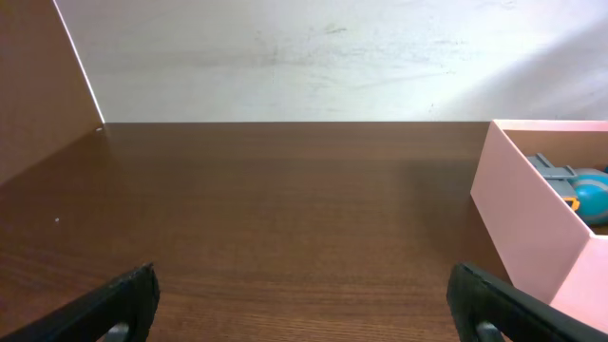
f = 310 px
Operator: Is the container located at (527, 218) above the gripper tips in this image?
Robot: yes
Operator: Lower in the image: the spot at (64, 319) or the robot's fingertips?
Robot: the spot at (64, 319)
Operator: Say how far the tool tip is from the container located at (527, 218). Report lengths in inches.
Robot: 10.1 inches
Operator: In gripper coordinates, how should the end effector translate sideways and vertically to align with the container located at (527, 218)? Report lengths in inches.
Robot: right: 7.6 inches, down: 3.2 inches
